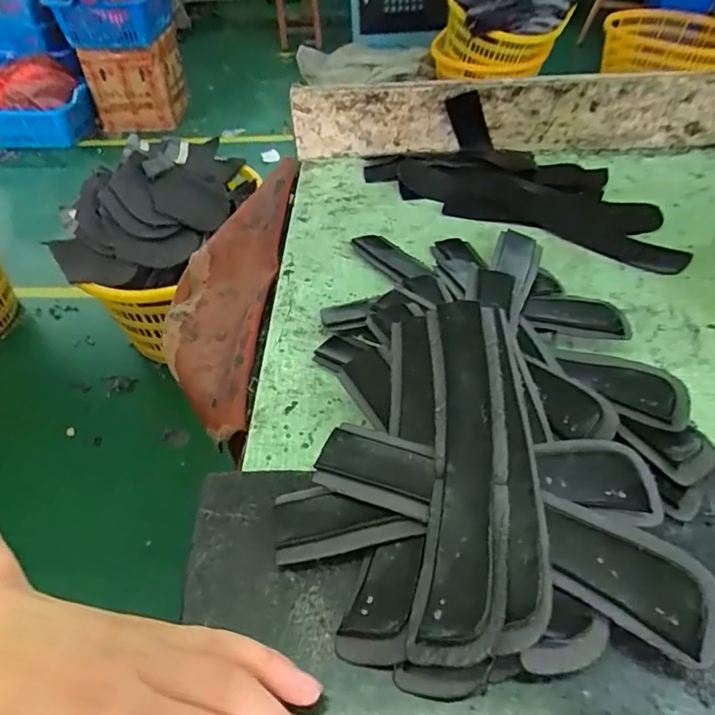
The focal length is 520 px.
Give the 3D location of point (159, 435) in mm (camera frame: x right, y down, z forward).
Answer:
(-457, 180, 1204)

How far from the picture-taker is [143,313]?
1.163 metres

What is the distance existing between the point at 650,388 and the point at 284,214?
344mm

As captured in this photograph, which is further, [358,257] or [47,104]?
[47,104]

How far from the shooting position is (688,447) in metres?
0.263

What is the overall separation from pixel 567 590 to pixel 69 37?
103.45 inches

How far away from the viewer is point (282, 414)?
0.336 meters

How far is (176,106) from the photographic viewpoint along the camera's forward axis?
7.551 ft

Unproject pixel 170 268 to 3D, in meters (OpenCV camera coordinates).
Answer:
(-0.413, -0.197, 1.152)

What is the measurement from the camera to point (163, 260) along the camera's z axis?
1146 mm

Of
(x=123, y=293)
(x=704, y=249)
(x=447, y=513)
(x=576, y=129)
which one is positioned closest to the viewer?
(x=447, y=513)

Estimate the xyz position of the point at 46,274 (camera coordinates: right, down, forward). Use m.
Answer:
(-1.390, -0.370, 2.327)

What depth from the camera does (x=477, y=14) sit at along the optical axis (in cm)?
172.0

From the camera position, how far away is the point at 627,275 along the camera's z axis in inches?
15.96

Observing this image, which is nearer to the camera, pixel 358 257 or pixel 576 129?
pixel 358 257

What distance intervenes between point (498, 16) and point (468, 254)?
166.2 centimetres

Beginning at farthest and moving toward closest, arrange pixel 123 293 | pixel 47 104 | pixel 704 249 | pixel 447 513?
pixel 47 104
pixel 123 293
pixel 704 249
pixel 447 513

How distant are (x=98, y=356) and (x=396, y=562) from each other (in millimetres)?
1348

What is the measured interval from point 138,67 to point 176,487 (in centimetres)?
185.1

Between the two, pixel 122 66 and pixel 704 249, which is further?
pixel 122 66

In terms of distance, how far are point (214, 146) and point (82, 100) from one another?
133.8cm

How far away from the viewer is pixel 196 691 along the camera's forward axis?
0.175 m

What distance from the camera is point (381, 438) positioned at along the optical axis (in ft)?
0.862
